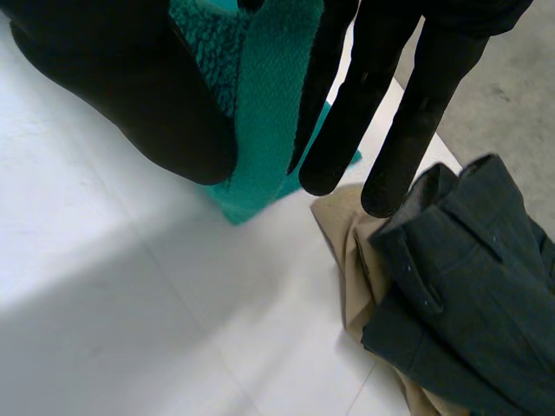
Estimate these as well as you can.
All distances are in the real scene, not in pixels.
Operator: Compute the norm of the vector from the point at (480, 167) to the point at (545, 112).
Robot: 0.335m
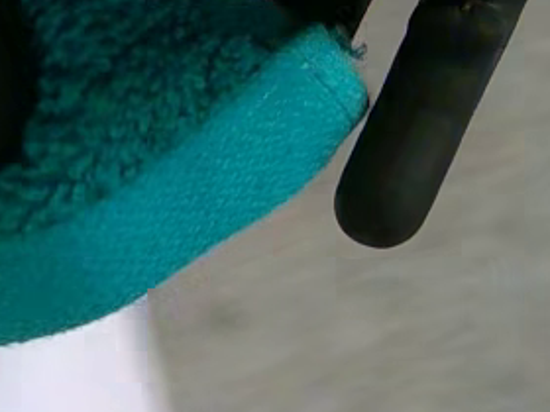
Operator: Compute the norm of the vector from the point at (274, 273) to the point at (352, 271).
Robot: 0.059m
